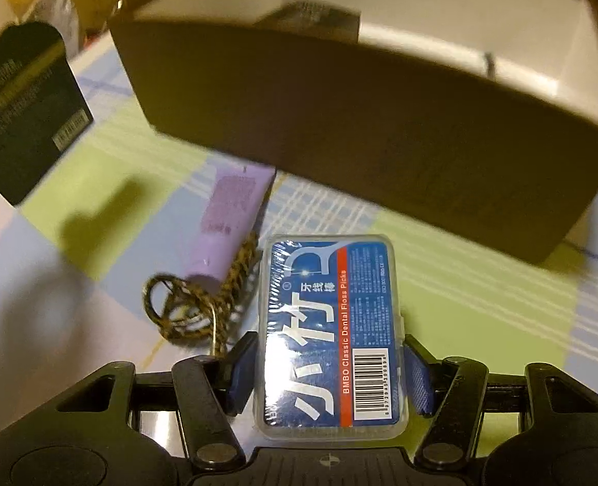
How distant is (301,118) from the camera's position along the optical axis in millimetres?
218

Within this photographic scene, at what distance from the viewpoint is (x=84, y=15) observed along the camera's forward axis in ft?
3.113

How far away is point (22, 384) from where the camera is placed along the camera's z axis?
19.7 centimetres

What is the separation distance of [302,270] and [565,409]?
9.5cm

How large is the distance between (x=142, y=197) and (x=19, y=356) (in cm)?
15.3

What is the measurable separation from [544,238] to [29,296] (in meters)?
0.350

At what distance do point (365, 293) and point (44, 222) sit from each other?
0.924ft

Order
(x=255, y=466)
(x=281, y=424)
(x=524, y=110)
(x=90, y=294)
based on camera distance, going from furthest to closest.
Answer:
(x=90, y=294) > (x=524, y=110) > (x=281, y=424) > (x=255, y=466)

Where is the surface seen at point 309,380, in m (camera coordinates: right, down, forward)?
(0.003, 0.043, 0.115)

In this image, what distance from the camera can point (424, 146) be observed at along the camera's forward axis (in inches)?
7.39

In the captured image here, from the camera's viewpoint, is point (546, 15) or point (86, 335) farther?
point (546, 15)

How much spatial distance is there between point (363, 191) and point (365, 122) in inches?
2.29

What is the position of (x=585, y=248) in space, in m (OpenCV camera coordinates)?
(0.197, 0.003, 0.212)

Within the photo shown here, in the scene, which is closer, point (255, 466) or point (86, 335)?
point (255, 466)

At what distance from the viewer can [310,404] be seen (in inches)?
4.38

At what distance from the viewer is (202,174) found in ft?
0.925

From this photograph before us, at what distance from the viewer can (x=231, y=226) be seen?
0.733 feet

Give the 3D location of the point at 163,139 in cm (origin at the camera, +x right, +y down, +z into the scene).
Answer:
(-11.8, -8.9, 31.1)

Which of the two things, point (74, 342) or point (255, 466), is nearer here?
point (255, 466)

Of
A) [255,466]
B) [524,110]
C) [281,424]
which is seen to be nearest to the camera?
[255,466]

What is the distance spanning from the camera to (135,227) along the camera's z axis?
0.853 ft

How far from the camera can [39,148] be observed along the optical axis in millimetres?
206
